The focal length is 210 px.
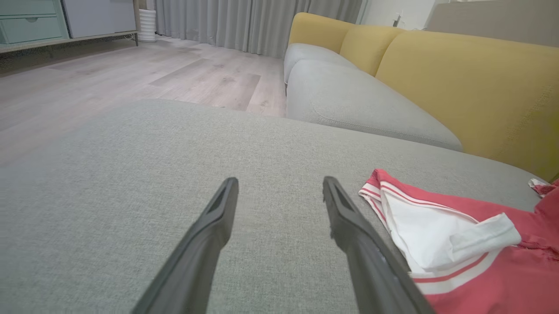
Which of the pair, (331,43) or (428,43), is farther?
(331,43)

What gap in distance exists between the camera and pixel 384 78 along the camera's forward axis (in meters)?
1.423

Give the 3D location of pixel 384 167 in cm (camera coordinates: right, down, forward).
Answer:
(17.1, 0.2, 34.4)

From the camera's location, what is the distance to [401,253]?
0.709ft

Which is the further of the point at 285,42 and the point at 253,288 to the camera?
the point at 285,42

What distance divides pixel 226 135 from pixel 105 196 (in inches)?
7.14

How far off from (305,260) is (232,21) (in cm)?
389.1

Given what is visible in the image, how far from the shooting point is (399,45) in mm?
1302

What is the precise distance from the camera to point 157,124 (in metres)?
0.350

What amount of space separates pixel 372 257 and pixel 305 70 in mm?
1247

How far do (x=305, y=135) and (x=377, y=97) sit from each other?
57.9 centimetres

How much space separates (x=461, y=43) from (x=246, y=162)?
1.123 m

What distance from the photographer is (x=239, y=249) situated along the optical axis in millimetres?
195

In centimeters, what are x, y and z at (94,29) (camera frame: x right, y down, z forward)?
(-161.3, -119.9, 175.9)

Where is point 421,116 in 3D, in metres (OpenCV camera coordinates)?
(0.519, -0.181, 0.764)

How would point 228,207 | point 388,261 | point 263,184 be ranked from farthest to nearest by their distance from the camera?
point 263,184
point 228,207
point 388,261

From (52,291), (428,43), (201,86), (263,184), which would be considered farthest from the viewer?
(201,86)

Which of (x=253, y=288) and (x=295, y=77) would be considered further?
(x=295, y=77)

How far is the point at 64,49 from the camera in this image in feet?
6.071

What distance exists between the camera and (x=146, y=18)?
255.4cm

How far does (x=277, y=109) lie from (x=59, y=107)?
1.230m

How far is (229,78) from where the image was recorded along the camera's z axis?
1988mm

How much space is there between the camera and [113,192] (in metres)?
0.220
